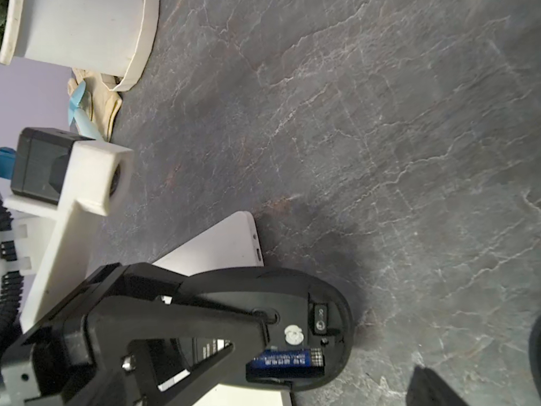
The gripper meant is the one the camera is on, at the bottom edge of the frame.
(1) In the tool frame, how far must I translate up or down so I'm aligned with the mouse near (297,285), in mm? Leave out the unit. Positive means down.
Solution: 31
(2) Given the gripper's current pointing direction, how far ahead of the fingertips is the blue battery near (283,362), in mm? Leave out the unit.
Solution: 64
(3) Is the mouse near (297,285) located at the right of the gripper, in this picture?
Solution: Yep
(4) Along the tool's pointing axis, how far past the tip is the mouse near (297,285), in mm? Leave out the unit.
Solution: 75
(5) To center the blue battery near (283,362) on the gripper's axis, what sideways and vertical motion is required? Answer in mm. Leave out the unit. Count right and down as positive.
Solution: [9, 68]
